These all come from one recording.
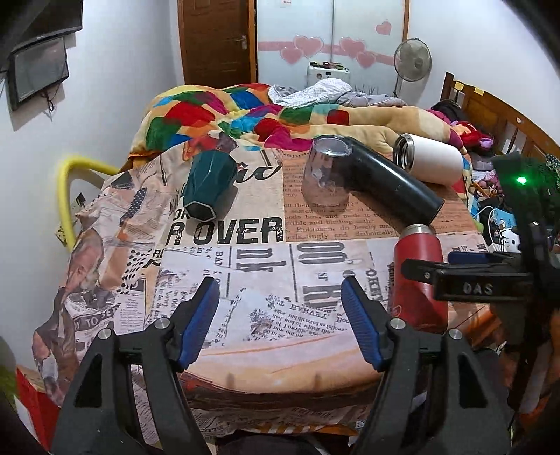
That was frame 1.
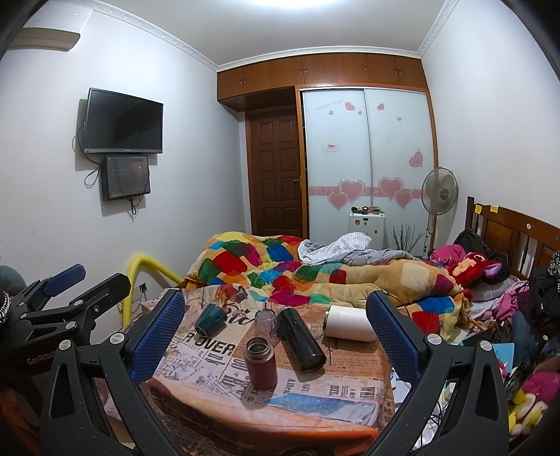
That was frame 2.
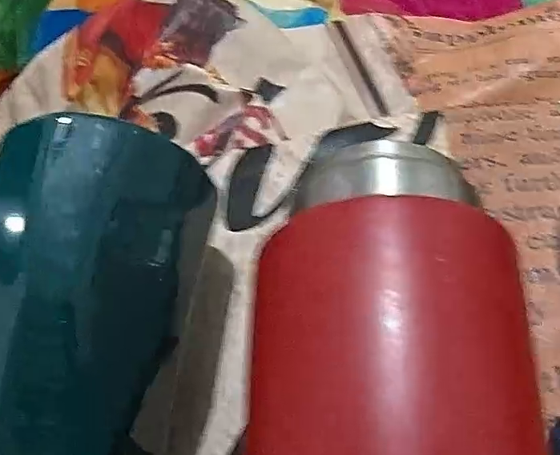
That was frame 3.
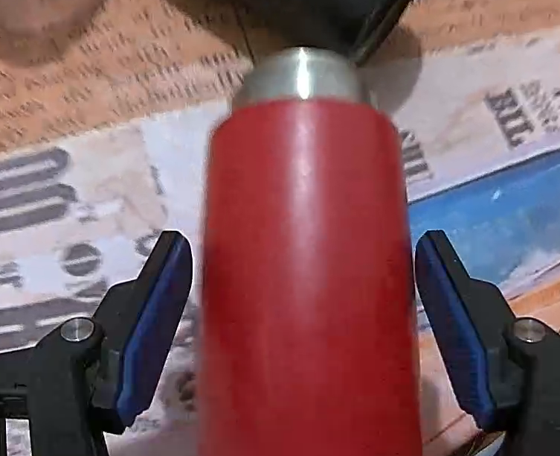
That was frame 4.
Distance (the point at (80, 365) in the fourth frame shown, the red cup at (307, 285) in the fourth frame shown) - 5.3 centimetres
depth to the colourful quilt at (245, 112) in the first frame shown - 80.6 centimetres
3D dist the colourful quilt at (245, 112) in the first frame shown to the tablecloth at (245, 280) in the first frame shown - 78.9 centimetres
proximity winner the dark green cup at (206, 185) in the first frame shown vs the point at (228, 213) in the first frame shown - The dark green cup at (206, 185) in the first frame shown
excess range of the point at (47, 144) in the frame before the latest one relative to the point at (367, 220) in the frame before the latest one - 2.2 centimetres
